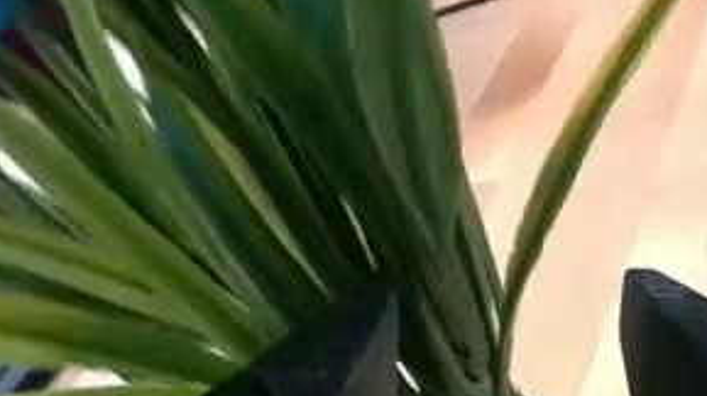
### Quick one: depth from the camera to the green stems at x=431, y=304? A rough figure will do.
About 12 cm.

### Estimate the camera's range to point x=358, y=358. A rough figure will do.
About 8 cm.

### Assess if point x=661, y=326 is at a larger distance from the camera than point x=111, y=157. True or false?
False.

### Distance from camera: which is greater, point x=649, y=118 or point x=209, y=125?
Point x=649, y=118.

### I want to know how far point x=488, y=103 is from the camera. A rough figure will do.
About 50 cm.

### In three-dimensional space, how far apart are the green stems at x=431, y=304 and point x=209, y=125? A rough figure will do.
About 4 cm.

